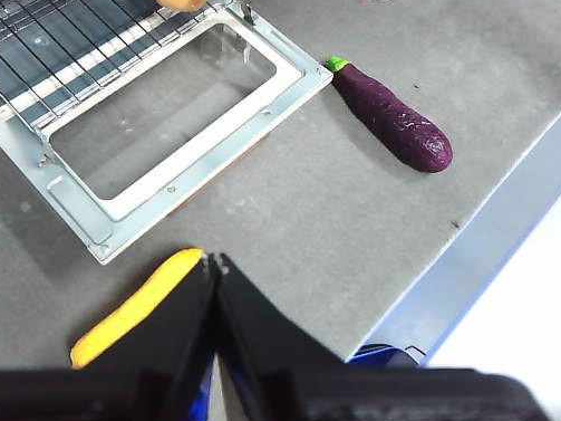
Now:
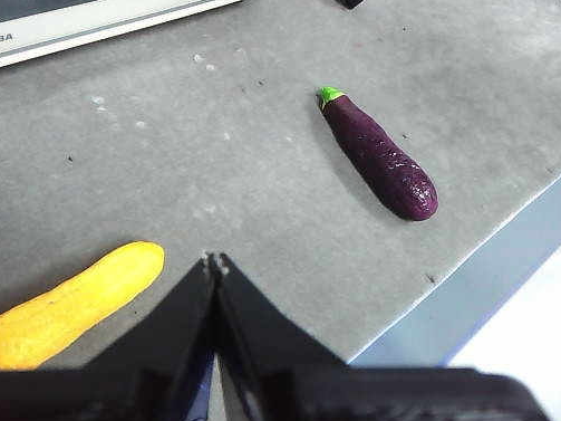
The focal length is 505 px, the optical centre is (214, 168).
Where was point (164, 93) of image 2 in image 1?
[180, 101]
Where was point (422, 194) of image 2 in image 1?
[435, 149]
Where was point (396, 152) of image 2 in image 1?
[405, 112]
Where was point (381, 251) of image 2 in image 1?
[405, 208]
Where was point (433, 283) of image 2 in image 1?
[457, 228]
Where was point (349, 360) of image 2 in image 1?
[385, 313]
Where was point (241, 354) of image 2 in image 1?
on the gripper
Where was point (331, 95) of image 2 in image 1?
[337, 65]
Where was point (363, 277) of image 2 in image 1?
[389, 236]
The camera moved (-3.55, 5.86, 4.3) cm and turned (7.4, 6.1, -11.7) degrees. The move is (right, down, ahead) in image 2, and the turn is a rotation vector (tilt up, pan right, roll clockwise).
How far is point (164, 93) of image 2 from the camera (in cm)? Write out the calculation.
Same point in image 1: (180, 101)
Lens distortion: small
Without the rotation = (180, 101) rotated by (-7.4, -6.1, 11.7) degrees = (134, 155)
Disparity in y = 155 - 93 = 62 px
Pixels from centre = 155 - 168 = -13 px
Depth = (focal length · move down - pixels from centre · move ahead) / disparity = (505 · 5.86 - (-13) · 4.3) / 62 = (2959.3 - (-55.9)) / 62 = 3015.2 / 62 = 48.6 cm
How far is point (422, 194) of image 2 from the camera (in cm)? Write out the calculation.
Same point in image 1: (435, 149)
Lens distortion: small
Without the rotation = (435, 149) rotated by (-7.4, -6.1, 11.7) degrees = (368, 252)
Disparity in y = 252 - 194 = 58 px
Pixels from centre = 252 - 168 = 84 px
Depth = (focal length · move down - pixels from centre · move ahead) / disparity = (505 · 5.86 - 84 · 4.3) / 58 = (2959.3 - 361.2) / 58 = 2598.1 / 58 = 44.8 cm
